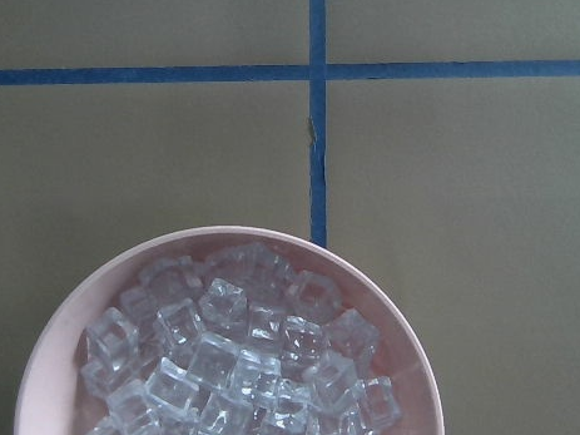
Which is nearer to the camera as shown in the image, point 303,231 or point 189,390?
point 189,390

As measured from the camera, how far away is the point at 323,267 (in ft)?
0.977

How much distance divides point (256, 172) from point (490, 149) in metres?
0.150

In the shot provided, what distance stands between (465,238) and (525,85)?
0.343 ft

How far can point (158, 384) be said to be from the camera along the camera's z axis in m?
0.313

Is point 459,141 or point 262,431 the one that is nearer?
point 262,431

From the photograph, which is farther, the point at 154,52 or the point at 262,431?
the point at 154,52

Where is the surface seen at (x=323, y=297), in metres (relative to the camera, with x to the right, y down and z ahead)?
(0.019, 0.044, 0.322)

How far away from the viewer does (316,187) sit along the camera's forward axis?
0.370 m

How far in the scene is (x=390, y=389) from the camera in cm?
32.2

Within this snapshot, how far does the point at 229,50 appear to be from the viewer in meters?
0.370

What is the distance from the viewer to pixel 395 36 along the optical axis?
370 mm

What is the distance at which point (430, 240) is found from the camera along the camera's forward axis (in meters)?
0.371

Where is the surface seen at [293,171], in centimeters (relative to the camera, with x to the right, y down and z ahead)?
(0.2, -3.0, 37.0)

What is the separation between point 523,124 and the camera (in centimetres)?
37.1

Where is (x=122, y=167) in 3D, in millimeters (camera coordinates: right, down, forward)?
(-108, -32, 370)

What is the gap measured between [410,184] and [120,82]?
0.197 metres

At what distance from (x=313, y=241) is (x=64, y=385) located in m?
0.167

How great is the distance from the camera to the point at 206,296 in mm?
311

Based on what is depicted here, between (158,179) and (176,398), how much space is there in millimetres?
136

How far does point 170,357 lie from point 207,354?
20mm
